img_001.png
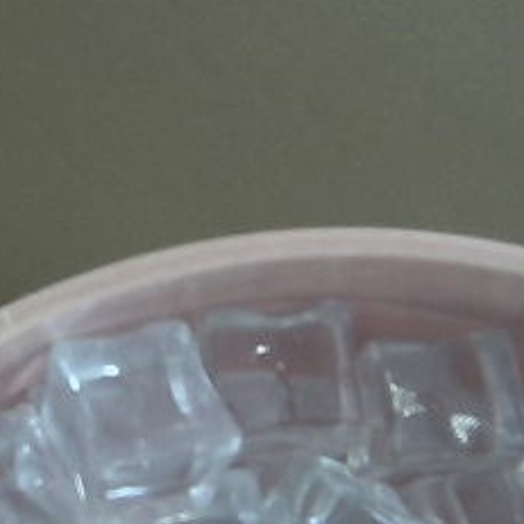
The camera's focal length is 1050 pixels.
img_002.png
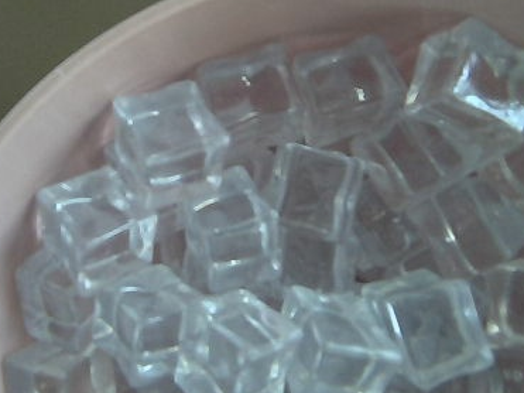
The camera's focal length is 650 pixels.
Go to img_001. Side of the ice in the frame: left.
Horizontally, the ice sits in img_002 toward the left.
